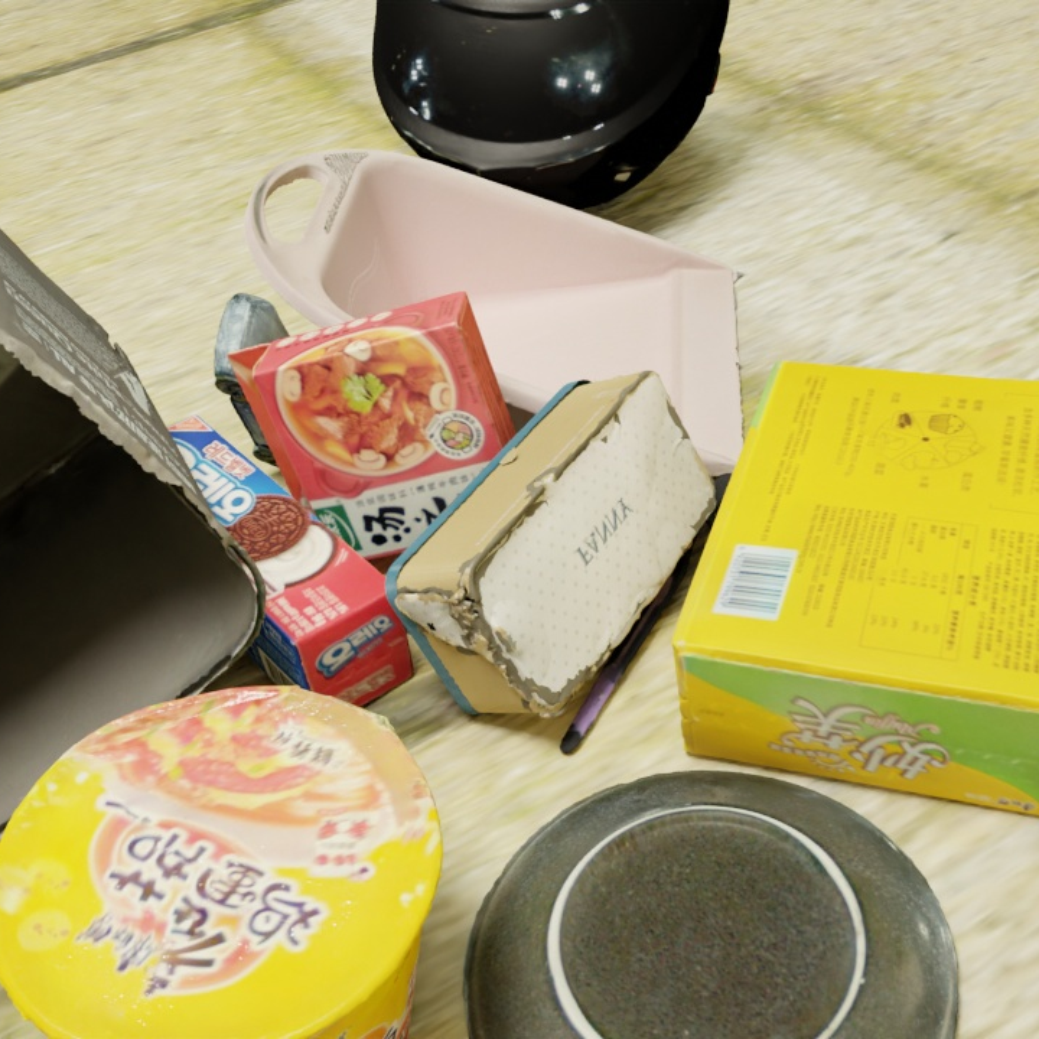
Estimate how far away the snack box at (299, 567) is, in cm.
65.4
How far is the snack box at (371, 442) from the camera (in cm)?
64.8
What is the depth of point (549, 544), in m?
0.579
